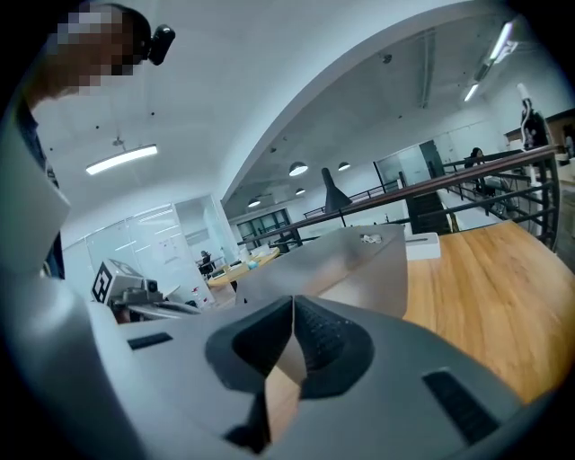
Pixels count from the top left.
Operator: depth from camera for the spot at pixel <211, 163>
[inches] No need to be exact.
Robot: 116 in
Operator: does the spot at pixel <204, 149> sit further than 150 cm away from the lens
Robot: yep
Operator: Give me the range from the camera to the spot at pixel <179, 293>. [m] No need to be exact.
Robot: 2.11 m
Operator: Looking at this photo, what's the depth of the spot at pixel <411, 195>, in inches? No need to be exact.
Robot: 30 in
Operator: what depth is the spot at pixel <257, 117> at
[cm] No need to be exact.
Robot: 144 cm
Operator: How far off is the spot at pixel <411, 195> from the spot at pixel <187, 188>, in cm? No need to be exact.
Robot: 375 cm
